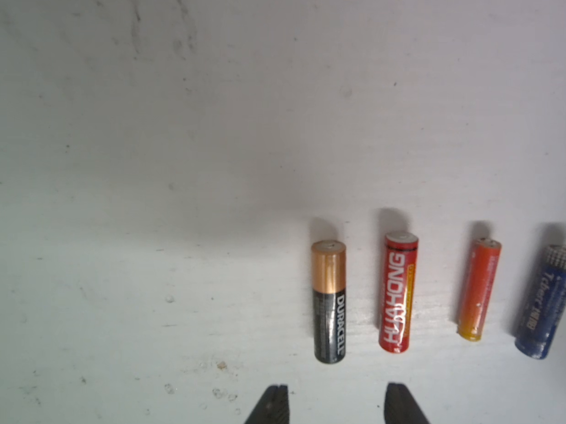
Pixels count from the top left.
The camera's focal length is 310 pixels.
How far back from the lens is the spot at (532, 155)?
The camera is 10.6 cm from the spot at (532, 155).
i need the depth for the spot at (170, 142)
That's 12.3 cm.
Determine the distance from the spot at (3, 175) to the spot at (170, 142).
My estimate is 6.2 cm.
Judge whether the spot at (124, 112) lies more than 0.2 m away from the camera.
No
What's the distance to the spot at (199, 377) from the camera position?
15.0 cm or so.
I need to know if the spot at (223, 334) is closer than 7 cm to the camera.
No
